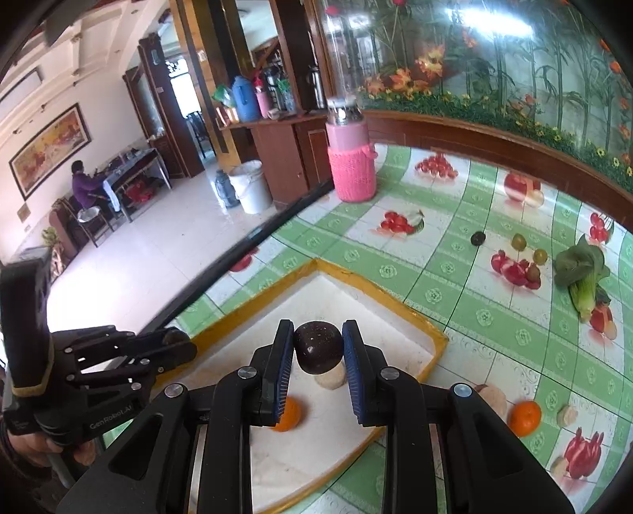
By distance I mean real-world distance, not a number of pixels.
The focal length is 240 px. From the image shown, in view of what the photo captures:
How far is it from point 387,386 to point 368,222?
0.333m

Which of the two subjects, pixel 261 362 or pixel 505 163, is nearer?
pixel 261 362

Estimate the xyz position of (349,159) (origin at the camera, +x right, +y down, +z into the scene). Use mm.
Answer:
(56, -167, 362)

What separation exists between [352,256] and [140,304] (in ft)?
5.900

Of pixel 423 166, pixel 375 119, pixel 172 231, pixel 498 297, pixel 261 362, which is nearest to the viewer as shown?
pixel 261 362

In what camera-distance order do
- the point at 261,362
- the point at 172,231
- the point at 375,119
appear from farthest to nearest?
the point at 172,231 → the point at 375,119 → the point at 261,362

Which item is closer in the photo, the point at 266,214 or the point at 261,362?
the point at 261,362

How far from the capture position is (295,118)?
125.0 centimetres

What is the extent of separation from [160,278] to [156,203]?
185.9 centimetres

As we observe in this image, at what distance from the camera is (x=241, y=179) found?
173.8 cm

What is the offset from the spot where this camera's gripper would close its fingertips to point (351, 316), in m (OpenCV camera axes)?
(0.040, 0.022, 0.135)

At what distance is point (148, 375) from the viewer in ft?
0.397

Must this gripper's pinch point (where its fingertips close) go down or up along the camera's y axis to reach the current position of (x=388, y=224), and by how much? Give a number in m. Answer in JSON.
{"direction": "up", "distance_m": 0.099}

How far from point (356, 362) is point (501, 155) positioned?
1150mm

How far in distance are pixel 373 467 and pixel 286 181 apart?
65.55 inches

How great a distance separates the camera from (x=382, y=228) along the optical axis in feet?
1.190

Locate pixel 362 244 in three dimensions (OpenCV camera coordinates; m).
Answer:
(0.069, -0.029, 0.346)

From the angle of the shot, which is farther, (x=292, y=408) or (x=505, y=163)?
(x=505, y=163)

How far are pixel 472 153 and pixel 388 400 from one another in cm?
116.6

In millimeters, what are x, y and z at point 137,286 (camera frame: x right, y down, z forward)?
(-1467, 186, 1630)

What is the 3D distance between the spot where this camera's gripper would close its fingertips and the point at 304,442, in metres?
0.133

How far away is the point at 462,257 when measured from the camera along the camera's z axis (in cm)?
29.1

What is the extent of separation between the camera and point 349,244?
0.352 metres

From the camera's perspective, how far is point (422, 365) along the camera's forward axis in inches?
8.07

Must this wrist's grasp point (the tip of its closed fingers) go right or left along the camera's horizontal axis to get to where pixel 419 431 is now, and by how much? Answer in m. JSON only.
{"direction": "right", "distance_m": 0.027}

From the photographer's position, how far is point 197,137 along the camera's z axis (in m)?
3.560

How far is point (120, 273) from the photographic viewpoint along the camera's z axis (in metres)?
1.833
